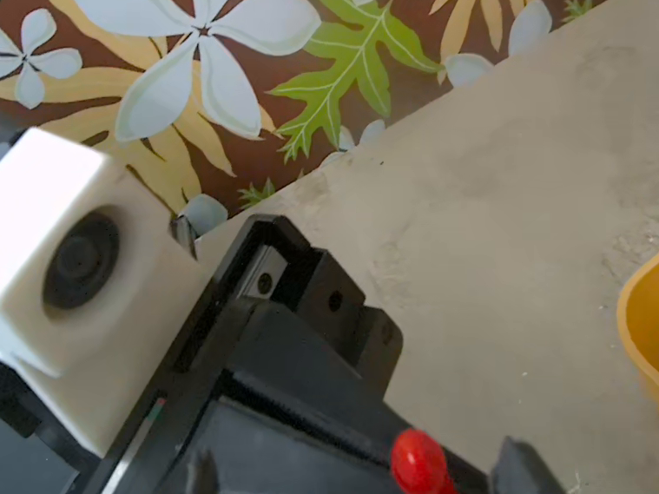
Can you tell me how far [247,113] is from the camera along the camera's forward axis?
69.1 centimetres

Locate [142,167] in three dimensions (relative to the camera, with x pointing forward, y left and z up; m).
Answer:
(0.686, 0.216, 0.091)

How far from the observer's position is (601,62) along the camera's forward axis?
629 millimetres

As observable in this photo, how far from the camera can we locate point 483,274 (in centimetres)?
50.8

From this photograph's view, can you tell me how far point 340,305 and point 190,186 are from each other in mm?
552

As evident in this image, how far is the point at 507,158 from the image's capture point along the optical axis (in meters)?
0.588

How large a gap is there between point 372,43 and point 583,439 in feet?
1.550

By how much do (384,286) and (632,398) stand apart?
21.9 cm

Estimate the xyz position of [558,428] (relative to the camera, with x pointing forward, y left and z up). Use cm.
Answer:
(40.6, -15.4, -10.9)

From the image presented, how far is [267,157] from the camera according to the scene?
2.416 feet

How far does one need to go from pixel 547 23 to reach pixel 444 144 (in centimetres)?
27.7

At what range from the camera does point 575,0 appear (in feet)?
2.479

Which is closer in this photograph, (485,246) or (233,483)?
(233,483)

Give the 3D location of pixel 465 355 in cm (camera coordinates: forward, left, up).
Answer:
(46.7, -10.7, -7.5)

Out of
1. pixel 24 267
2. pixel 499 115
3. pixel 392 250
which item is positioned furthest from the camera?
pixel 499 115

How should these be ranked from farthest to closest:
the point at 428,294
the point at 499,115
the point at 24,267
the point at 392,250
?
the point at 499,115, the point at 392,250, the point at 428,294, the point at 24,267

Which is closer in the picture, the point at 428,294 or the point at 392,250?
the point at 428,294

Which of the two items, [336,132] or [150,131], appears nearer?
[150,131]

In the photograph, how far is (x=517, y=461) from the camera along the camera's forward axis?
0.304ft

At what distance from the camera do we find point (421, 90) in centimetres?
75.6

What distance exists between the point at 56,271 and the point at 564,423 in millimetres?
376

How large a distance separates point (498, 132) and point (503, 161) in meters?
0.048

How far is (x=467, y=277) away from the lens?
1.682ft
